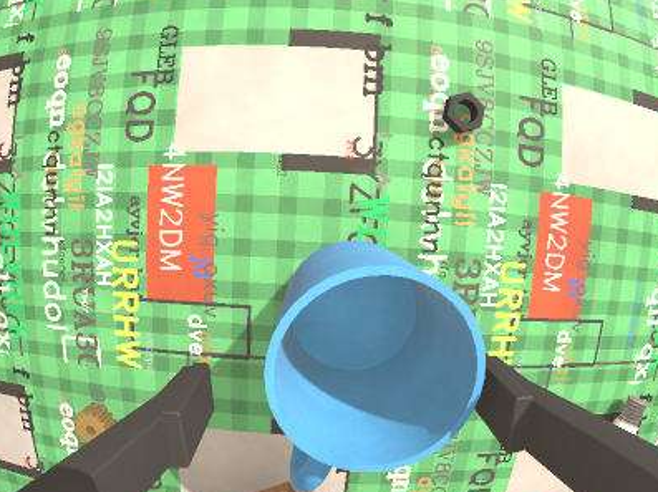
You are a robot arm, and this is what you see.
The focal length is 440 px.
Prompt: Does the end effector need a leftward or rightward shift to align with the mug located at <370, 363>? Use a full sentence.
Response: To center on the mug located at <370, 363>, the arm must translate right.

Prompt: To line the hand up with the nut located at <469, 105>, how far left or right, and how far up or down? Use a full sentence.
Response: To center the nut located at <469, 105> on the tool axis, the gripper moves 7.1 centimeters right and 12.0 centimeters up.

Prompt: The nut located at <469, 105>: still ahead of the fingertips after they advance 3 centimeters in the direction they face?
Response: yes

Prompt: fingers to the gear located at <93, 421> how far
Use a full sentence.
Response: The gear located at <93, 421> lies roughly 16.4 centimeters from the fingertips.

Prompt: Robot, how far forward along the gripper's pointing direction is the mug located at <370, 363> from your fingertips? Use a full sentence.
Response: Moving straight along its axis, the tool tip reaches the level of the mug located at <370, 363> after 6.9 centimeters.

